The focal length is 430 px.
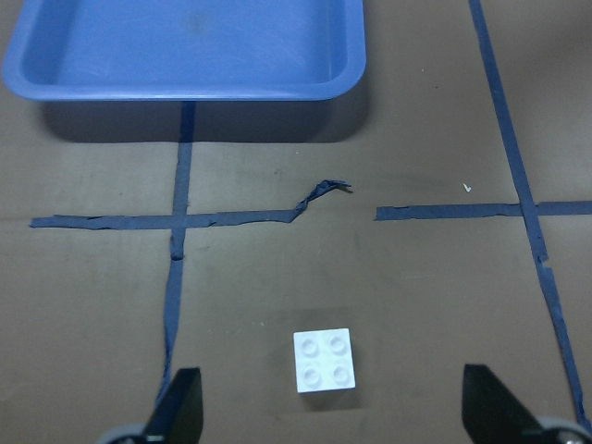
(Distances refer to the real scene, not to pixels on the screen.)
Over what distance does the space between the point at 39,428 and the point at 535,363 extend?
280mm

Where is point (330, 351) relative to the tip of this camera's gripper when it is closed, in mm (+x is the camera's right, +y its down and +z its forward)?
(5, 10, 67)

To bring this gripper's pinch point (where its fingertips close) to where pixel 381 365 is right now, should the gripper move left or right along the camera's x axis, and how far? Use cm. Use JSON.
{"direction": "right", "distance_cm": 3.5}

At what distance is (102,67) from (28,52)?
0.050 m

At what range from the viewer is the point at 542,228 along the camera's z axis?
11.02 inches

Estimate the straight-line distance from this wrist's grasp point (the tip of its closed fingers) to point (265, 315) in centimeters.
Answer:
10.3

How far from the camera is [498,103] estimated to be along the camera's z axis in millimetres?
321

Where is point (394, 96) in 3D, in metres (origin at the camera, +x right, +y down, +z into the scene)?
(0.070, -0.093, 0.323)

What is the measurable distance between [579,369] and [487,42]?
252 mm

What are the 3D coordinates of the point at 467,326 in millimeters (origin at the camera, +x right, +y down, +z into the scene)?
(99, 64, 255)

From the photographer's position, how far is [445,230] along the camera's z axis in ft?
0.917

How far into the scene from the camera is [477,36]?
1.143 feet

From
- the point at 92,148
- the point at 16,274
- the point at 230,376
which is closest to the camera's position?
the point at 230,376

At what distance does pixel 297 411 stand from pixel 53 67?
1.022 feet

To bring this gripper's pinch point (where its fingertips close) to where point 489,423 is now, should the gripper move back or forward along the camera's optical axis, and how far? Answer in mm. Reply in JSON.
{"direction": "back", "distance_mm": 35}

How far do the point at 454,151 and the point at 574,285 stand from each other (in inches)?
4.53

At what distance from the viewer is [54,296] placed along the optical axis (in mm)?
262

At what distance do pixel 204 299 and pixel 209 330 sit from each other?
19 mm

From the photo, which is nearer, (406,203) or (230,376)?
(230,376)

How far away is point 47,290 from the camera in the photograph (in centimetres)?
26.3

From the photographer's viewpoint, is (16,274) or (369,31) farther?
(369,31)

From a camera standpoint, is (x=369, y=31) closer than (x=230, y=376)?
No

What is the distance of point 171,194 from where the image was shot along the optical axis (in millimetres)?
290

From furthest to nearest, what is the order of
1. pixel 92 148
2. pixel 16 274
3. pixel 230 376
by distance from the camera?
pixel 92 148
pixel 16 274
pixel 230 376

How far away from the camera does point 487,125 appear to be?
313 mm

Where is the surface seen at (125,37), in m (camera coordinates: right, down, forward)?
(-0.143, -0.148, 0.347)

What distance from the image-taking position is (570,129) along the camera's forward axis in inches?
12.27
